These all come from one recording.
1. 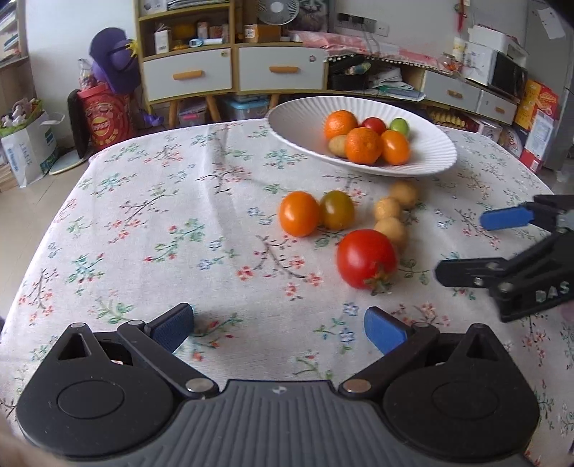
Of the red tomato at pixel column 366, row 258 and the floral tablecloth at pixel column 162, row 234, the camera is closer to the red tomato.
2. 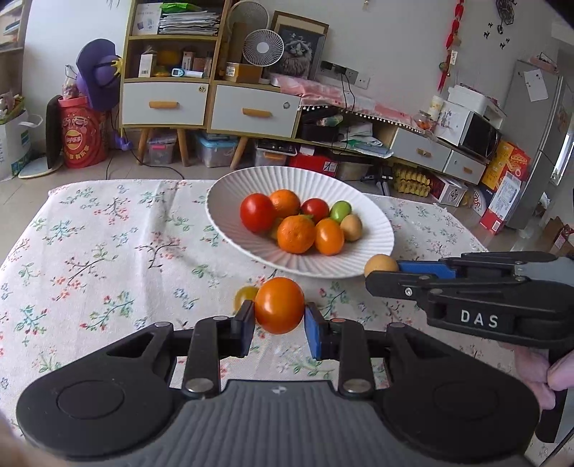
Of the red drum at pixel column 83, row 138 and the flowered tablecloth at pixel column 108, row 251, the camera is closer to the flowered tablecloth.
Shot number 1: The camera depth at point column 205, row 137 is 30 cm.
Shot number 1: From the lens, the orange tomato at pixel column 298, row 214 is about 18 cm away.
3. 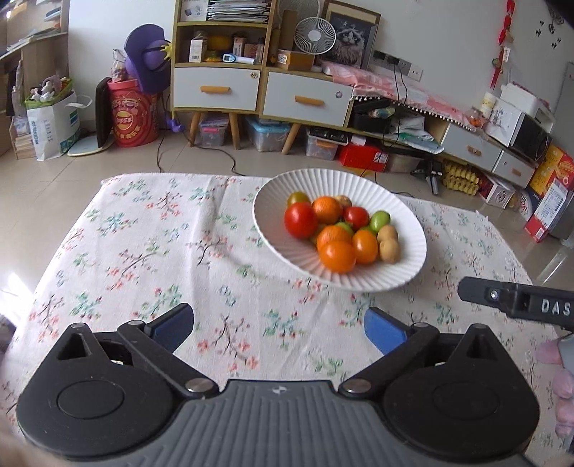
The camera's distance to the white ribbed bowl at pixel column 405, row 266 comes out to 26 cm.
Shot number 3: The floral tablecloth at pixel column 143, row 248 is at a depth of 28 cm.
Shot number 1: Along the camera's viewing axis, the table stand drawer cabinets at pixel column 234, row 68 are 89 cm out.
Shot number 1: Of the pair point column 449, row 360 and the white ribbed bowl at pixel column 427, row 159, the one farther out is the white ribbed bowl at pixel column 427, row 159.
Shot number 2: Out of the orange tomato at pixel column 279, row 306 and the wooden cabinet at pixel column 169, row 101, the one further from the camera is the wooden cabinet.
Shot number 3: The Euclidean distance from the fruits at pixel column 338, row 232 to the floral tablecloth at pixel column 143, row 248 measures 21 cm.
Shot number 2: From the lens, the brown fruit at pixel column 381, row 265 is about 18 cm away.
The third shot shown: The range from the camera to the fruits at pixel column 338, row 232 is 27 cm.
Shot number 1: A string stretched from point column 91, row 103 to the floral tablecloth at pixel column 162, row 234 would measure 114 cm.
